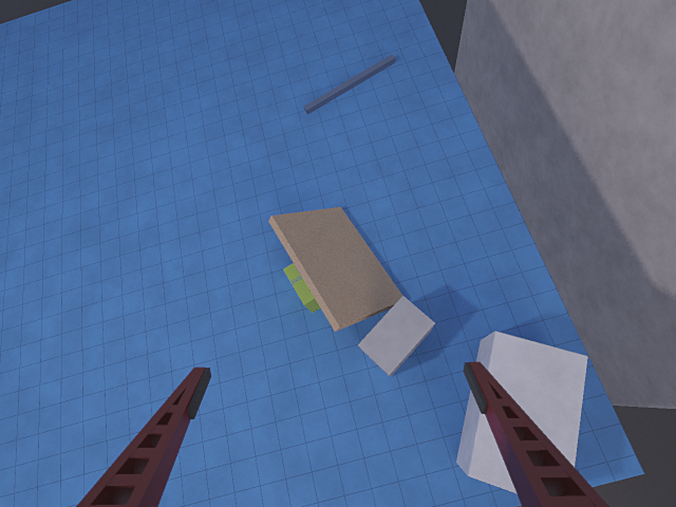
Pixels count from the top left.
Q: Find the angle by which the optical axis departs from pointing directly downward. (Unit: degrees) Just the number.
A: 21
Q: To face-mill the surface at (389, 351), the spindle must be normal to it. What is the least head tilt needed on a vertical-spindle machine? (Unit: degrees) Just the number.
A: 0
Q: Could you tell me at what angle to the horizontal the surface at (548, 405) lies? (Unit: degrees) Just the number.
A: 0
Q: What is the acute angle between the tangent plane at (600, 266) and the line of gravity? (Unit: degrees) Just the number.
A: 0
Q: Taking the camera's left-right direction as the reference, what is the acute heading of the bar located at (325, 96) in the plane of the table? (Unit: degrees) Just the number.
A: 31
